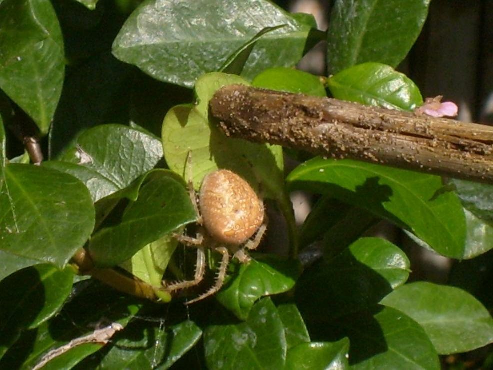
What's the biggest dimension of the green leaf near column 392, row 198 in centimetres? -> The longest visible dimension of the green leaf near column 392, row 198 is 3.4 cm.
